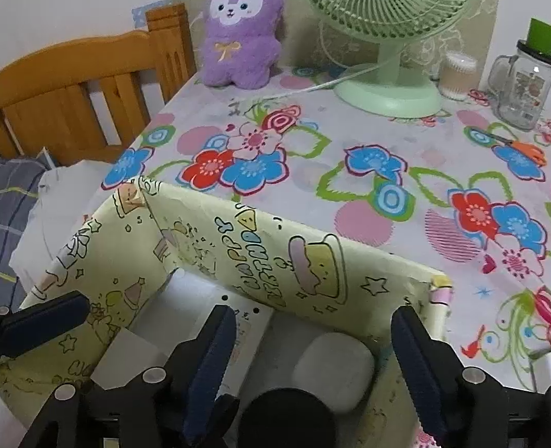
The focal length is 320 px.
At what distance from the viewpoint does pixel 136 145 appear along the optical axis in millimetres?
401

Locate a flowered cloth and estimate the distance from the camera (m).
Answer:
[419,197], 0.295 m

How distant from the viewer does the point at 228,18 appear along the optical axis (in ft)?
1.364

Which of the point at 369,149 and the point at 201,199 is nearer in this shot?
the point at 201,199

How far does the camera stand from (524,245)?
244 millimetres

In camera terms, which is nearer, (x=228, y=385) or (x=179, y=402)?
(x=179, y=402)

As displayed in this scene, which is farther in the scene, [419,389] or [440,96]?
[440,96]

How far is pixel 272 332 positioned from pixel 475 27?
22.97 inches

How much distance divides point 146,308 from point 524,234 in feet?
1.167

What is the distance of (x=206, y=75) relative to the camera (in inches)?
19.20

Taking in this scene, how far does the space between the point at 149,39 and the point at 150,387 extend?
2.010 feet

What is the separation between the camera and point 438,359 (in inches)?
2.91

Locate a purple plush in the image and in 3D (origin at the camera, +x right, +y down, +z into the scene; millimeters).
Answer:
(243, 26), at (-57, -297, 416)

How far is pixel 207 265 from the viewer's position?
212 millimetres

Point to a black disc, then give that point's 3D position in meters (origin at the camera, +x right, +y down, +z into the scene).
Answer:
(287, 445), at (0.003, 0.116, 0.140)

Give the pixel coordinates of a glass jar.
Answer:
[526, 83]

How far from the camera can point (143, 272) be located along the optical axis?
21.4 cm

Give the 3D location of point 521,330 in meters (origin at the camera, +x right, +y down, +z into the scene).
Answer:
(0.194, 0.086, 0.190)

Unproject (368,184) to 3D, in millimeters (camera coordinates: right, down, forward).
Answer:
(92, -40, 308)

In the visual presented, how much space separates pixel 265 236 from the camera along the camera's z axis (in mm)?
165

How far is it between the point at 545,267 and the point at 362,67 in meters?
0.394

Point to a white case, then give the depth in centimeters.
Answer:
(333, 369), 17.1 centimeters
